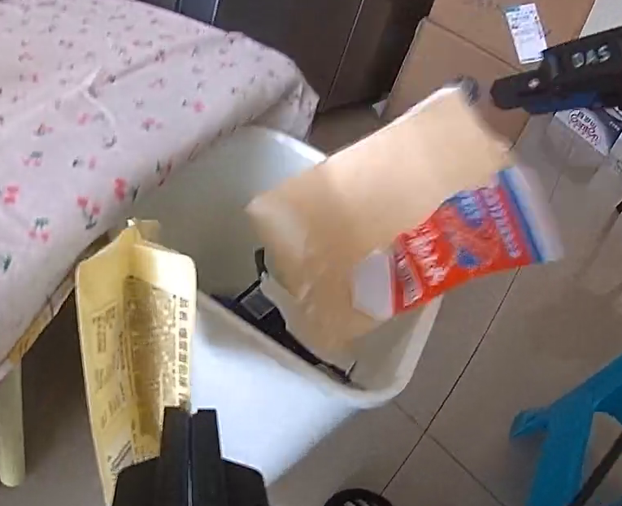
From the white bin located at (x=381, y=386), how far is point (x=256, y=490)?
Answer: 21.4 cm
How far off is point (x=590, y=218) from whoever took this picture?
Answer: 143.9 cm
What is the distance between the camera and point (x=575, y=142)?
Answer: 205.7 cm
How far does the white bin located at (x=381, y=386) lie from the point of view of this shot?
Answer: 29.0 cm
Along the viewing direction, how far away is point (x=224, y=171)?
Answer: 43.4 cm
